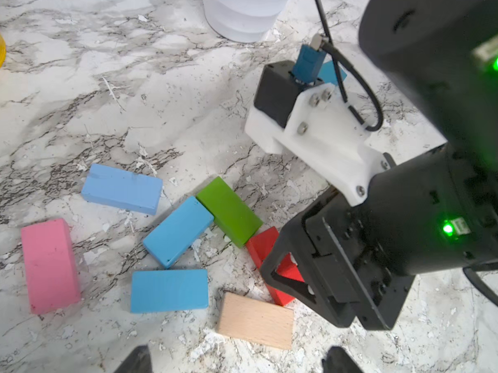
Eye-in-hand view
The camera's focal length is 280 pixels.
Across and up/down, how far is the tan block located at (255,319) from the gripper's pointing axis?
right: 0.016 m, down: 0.091 m
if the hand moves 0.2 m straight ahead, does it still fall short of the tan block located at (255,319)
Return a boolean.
false
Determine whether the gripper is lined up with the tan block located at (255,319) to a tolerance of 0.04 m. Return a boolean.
false
